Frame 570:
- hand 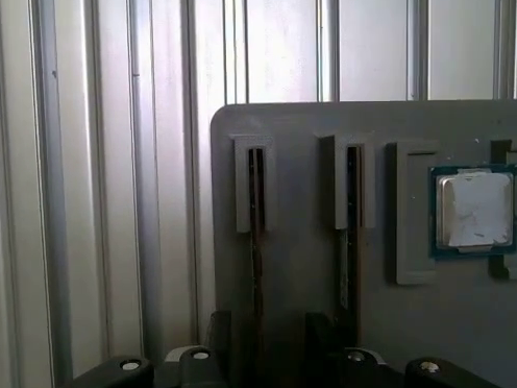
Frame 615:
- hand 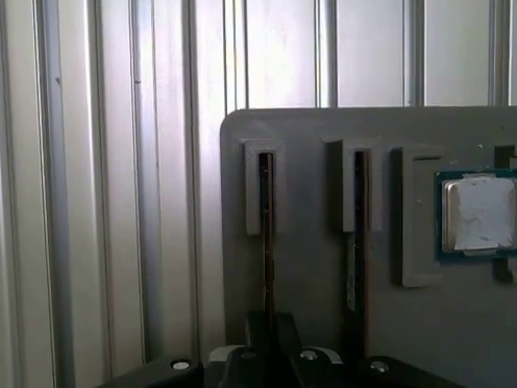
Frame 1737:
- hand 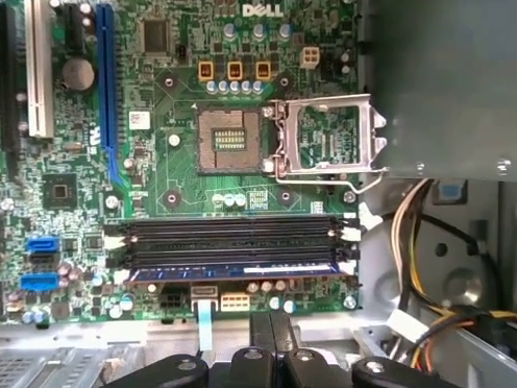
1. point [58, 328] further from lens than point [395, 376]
yes
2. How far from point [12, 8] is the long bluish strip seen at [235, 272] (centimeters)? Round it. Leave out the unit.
21
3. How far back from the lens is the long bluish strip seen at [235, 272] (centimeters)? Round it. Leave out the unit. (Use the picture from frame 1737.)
25
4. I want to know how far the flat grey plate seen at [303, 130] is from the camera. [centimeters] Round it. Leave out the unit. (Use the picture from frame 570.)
17
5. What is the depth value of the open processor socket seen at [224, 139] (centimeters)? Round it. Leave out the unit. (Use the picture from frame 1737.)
27
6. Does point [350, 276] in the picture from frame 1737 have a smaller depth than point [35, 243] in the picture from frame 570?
no
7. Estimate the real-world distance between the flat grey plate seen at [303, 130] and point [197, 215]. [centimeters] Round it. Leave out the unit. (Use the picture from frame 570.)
6
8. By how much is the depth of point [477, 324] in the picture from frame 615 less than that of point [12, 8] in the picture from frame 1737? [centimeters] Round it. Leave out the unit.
6
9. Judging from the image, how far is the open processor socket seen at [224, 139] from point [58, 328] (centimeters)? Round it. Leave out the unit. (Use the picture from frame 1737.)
17
